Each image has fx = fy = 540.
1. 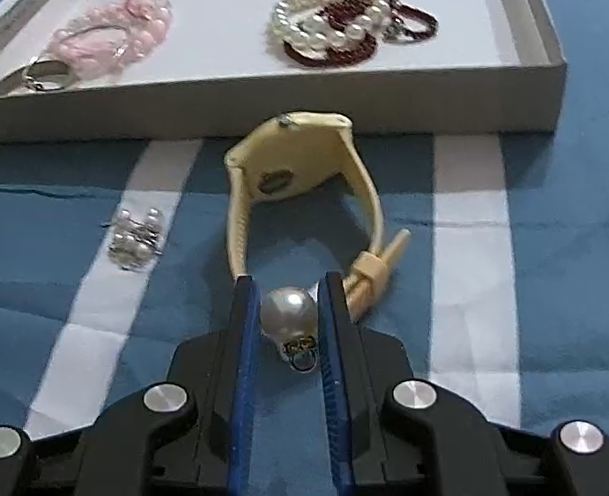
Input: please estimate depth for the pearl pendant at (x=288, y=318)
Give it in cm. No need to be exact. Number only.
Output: 12
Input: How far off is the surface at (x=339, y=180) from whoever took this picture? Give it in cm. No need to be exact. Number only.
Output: 21
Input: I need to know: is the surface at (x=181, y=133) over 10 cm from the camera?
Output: yes
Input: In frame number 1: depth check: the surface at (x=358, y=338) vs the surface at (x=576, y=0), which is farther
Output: surface at (x=576, y=0)
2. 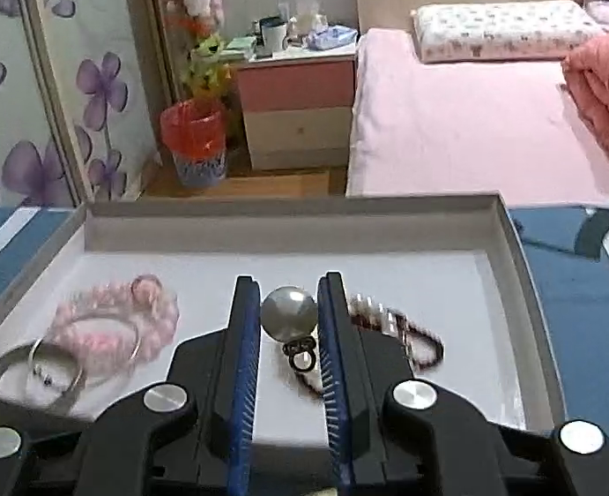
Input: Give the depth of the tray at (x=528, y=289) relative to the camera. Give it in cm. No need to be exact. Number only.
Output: 29
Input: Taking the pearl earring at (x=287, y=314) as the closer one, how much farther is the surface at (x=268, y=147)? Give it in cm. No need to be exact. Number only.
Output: 196
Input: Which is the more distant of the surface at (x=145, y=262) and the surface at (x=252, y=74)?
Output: surface at (x=252, y=74)
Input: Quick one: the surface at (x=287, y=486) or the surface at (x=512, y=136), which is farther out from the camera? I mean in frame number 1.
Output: surface at (x=512, y=136)
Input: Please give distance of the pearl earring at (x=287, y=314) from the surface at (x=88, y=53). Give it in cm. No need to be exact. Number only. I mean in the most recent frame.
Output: 184
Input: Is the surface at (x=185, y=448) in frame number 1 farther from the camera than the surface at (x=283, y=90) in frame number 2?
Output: no
